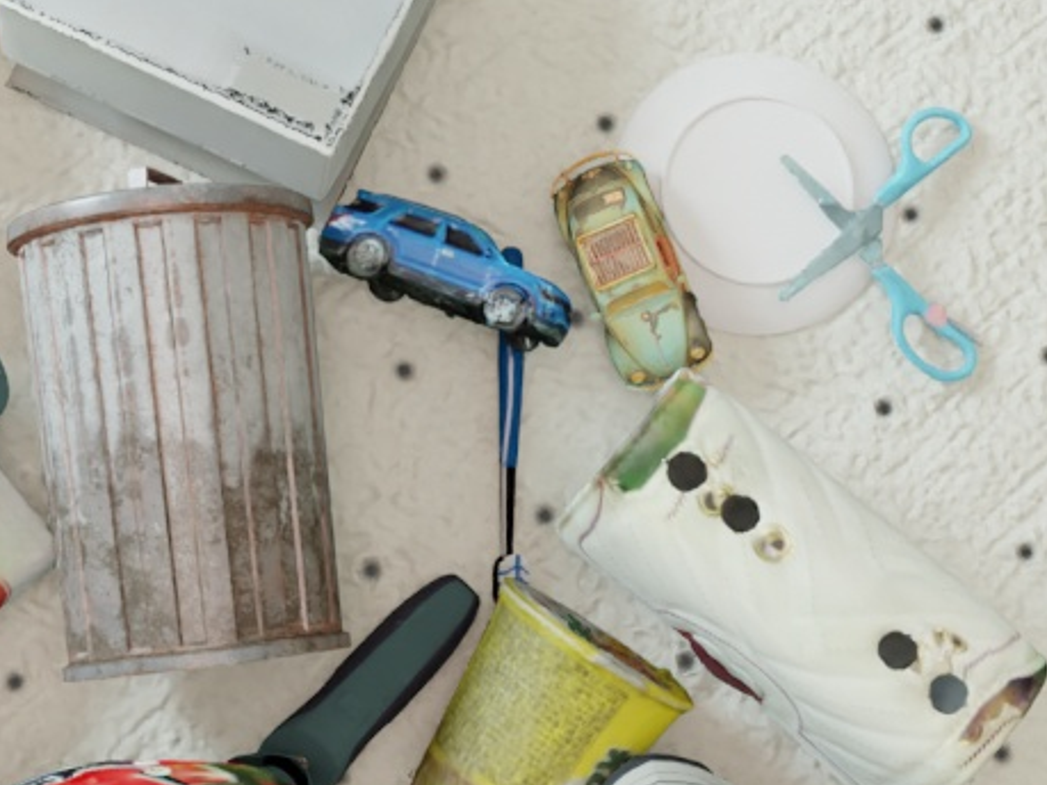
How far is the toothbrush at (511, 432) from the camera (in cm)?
95.7
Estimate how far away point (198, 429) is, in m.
0.828
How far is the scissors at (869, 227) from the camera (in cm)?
97.2
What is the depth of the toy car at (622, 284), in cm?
94.8
